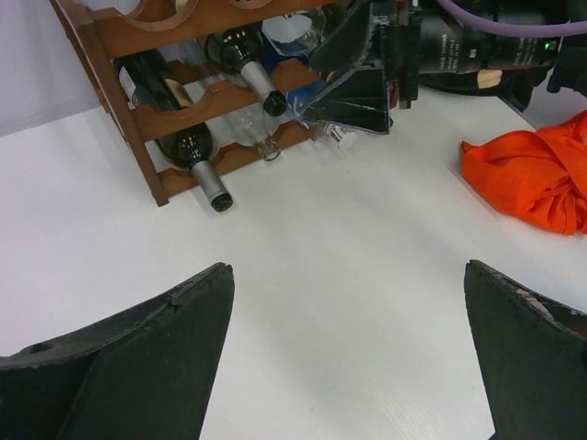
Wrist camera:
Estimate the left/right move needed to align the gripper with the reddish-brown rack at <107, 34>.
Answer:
Estimate: 212 millimeters left.
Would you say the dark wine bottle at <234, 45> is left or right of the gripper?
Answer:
Confirmed: left.
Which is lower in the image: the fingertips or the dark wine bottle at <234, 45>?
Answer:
In the image, the fingertips appear lower than the dark wine bottle at <234, 45>.
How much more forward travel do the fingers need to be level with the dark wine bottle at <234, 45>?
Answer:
379 millimeters from the fingertips.
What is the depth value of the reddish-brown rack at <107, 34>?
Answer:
Depth: 345 millimeters.
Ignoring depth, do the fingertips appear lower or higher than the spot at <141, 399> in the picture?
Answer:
The fingertips are higher in the picture.
